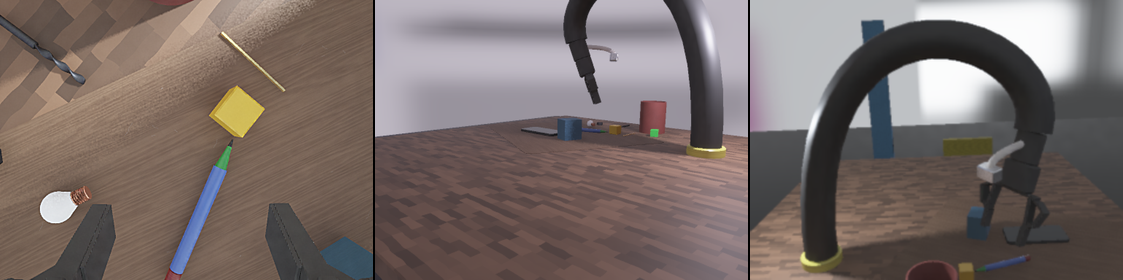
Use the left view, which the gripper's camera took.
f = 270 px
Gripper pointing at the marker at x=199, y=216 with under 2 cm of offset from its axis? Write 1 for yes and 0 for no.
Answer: 0
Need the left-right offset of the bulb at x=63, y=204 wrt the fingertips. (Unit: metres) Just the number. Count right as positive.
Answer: -0.096
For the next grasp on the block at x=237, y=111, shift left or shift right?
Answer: right
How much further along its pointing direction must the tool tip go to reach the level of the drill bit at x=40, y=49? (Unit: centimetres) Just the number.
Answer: 11.3
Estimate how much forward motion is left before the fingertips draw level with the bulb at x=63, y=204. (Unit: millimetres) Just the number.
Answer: 59
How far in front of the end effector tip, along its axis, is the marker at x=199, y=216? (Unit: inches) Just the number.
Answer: 2.8
